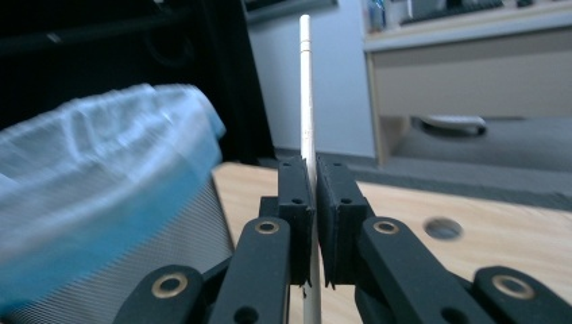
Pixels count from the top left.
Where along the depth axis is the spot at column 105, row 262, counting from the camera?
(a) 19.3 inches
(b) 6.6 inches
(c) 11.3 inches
(b)

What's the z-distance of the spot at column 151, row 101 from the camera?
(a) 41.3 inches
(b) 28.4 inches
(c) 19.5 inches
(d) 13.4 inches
(d)

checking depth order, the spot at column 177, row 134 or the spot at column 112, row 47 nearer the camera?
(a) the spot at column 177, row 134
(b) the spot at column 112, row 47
(a)

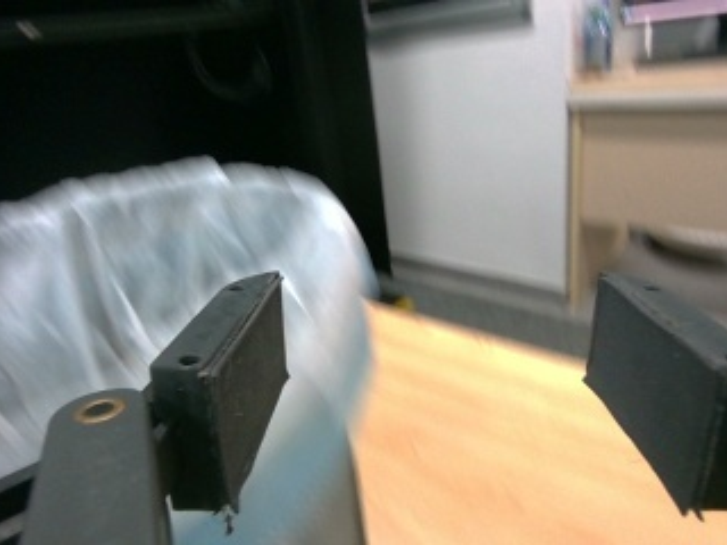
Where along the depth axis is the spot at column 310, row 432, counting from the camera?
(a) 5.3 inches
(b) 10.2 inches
(a)

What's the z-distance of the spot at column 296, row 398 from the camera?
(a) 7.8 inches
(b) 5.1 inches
(b)

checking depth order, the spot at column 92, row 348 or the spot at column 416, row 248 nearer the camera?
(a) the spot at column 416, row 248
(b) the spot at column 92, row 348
(b)

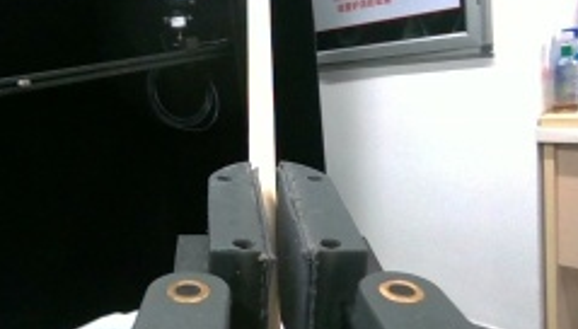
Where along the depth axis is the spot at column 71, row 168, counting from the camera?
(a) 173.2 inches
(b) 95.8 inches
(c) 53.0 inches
(c)

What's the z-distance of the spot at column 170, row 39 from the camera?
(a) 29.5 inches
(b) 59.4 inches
(b)

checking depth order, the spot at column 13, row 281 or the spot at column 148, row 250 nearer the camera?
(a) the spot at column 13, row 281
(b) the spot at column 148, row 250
(a)

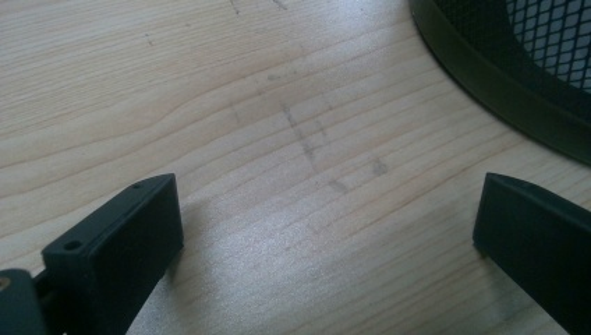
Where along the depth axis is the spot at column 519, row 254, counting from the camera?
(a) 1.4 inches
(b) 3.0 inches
(b)

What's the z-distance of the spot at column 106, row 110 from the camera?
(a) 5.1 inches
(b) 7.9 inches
(a)

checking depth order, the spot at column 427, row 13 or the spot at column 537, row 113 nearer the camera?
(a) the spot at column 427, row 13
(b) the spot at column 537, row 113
(b)

